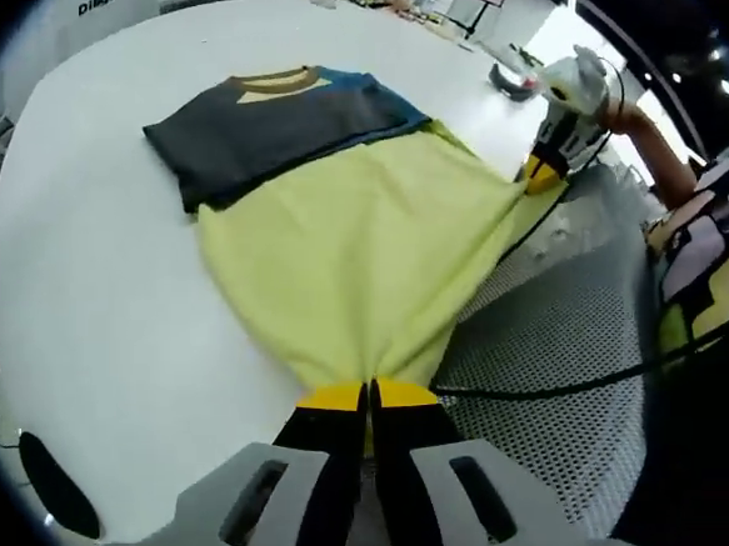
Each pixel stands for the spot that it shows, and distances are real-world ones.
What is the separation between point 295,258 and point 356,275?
0.044m

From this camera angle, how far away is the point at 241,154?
20.1 cm

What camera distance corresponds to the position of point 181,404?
12.3cm

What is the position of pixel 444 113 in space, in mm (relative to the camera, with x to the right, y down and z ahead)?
(138, -271, 379)

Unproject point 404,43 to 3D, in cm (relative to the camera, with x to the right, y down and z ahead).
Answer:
(12.1, -67.8, 55.9)

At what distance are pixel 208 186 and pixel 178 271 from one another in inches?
2.83

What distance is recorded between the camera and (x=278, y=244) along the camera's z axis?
18.1cm

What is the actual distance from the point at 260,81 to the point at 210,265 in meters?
0.265

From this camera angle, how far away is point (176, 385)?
0.415 feet

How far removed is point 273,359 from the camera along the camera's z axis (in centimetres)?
15.7

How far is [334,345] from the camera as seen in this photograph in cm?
14.4

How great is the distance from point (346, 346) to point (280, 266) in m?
0.071

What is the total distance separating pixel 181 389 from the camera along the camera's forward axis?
5.00 inches

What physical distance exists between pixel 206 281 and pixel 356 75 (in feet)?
1.185

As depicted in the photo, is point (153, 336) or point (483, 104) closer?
point (153, 336)

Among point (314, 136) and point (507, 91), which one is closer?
point (314, 136)

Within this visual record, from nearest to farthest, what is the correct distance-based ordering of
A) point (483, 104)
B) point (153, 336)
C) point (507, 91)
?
point (153, 336)
point (483, 104)
point (507, 91)

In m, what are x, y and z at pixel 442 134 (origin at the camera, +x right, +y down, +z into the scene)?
(0.107, -0.189, 0.318)

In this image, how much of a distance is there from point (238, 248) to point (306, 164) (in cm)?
10.3

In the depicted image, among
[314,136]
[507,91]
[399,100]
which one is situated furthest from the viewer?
[507,91]

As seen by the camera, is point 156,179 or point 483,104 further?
point 483,104

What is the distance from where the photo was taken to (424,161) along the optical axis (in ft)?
0.912

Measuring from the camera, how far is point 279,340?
0.493 ft
